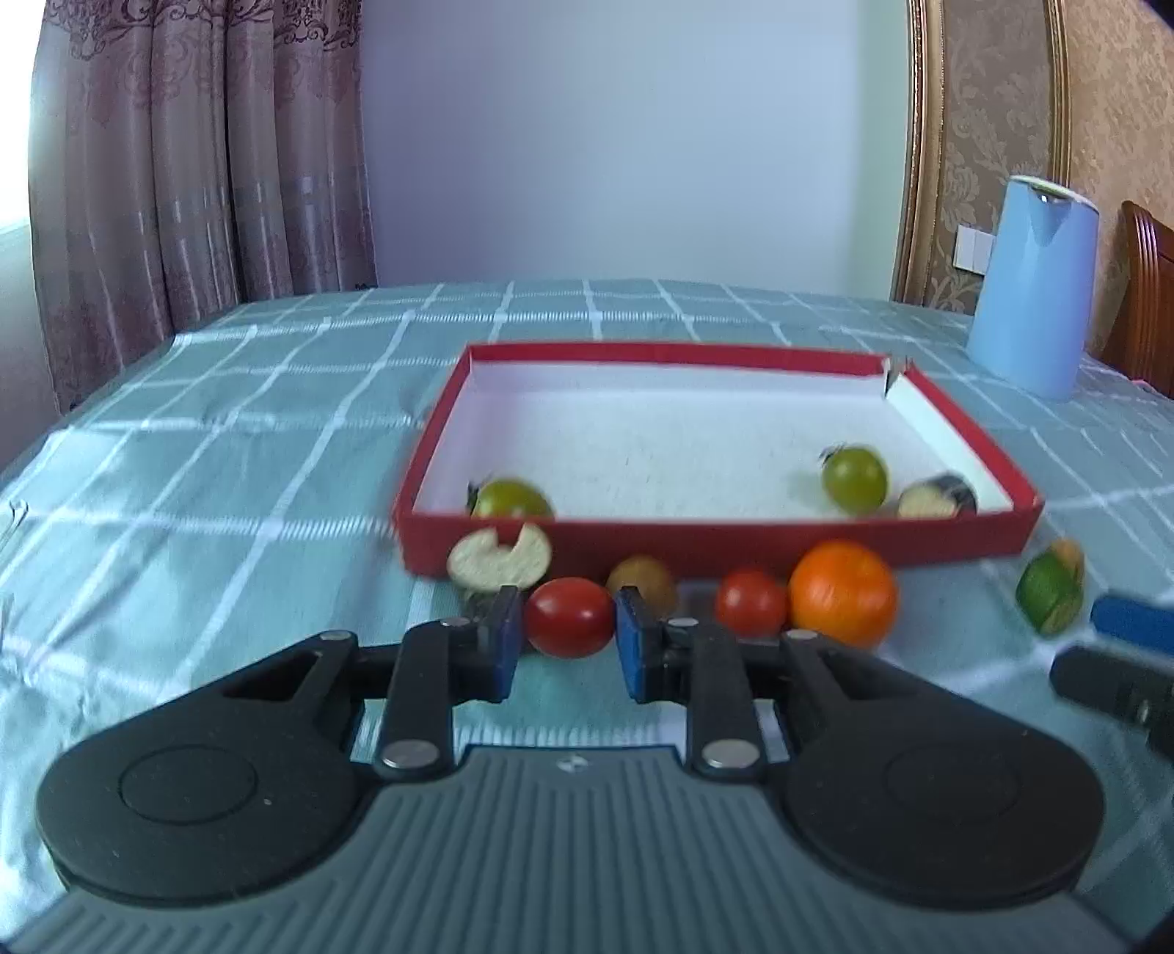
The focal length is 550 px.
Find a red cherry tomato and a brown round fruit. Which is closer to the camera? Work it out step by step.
Red cherry tomato: at (572, 610), depth: about 14.0 cm
Brown round fruit: at (654, 581), depth: about 19.1 cm
Depths: 14.0 < 19.1
Answer: red cherry tomato
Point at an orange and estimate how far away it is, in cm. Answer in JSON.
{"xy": [845, 594], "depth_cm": 17.2}
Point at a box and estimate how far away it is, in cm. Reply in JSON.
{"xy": [682, 455], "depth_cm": 29.9}
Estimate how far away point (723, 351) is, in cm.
36.3
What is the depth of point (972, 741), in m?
0.051
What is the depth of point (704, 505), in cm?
26.0
